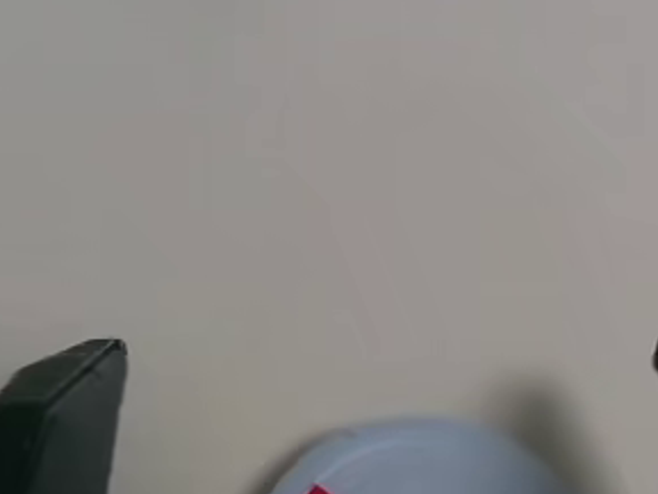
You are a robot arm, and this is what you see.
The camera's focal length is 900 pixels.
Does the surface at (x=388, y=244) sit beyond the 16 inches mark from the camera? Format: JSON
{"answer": false}
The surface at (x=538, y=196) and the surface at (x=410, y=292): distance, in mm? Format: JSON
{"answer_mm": 33}
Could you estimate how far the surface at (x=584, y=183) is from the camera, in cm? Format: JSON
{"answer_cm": 17.3}
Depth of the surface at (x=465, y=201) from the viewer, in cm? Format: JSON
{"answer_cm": 17.1}
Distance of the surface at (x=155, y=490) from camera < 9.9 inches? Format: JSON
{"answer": true}
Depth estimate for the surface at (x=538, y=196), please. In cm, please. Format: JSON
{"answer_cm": 17.1}
